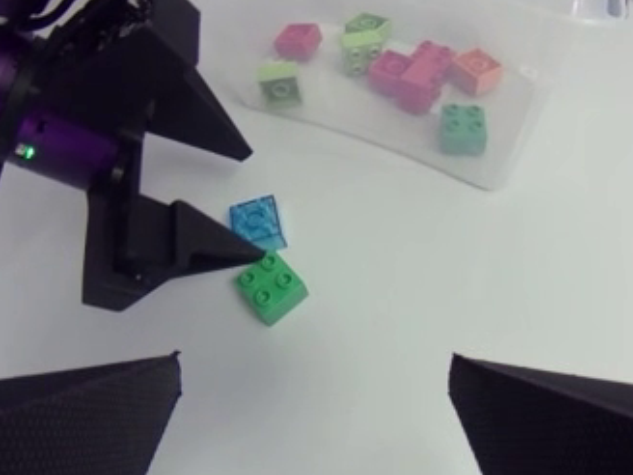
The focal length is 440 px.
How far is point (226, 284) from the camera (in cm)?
28.3
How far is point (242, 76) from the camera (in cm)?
31.9
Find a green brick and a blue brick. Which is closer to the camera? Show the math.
Green brick: at (271, 284), depth: about 25.8 cm
Blue brick: at (253, 215), depth: about 28.4 cm
Compare the depths: 25.8 < 28.4
Closer: green brick
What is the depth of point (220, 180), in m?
0.325
